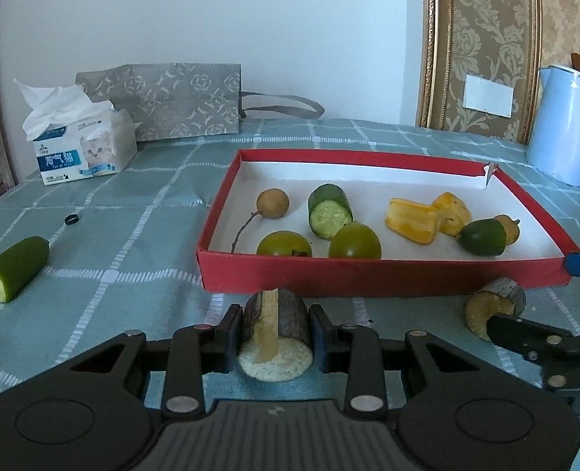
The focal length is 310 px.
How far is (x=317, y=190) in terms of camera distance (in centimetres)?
25.4

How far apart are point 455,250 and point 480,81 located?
2.182 ft

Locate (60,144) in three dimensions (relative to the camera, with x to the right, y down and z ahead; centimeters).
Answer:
(-30.0, -12.2, 31.9)

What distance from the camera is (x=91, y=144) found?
330 mm

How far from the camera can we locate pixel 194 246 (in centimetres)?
23.7

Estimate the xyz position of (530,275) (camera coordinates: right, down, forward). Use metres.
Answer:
(0.188, 0.030, 0.190)

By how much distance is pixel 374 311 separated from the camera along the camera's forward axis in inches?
7.41

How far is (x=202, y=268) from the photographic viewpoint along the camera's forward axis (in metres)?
0.187

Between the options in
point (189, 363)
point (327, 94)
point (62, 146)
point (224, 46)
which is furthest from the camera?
point (327, 94)

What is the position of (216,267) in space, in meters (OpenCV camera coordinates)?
(-0.044, 0.020, 0.186)

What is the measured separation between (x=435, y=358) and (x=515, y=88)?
91.8 centimetres

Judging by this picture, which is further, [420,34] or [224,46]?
[224,46]

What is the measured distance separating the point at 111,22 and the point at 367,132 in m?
0.712

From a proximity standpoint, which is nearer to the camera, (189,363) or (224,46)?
(189,363)

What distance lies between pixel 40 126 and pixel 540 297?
58.7 centimetres

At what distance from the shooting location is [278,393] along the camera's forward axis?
139 millimetres

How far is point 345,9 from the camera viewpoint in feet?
2.043

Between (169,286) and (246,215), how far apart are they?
101 millimetres

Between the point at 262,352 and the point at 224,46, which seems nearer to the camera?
the point at 262,352

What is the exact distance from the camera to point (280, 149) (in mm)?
335

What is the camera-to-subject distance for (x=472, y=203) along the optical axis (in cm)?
31.2

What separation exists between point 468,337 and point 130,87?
0.536 metres

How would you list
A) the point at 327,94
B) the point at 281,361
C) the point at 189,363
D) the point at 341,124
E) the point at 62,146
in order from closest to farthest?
the point at 189,363 < the point at 281,361 < the point at 62,146 < the point at 341,124 < the point at 327,94
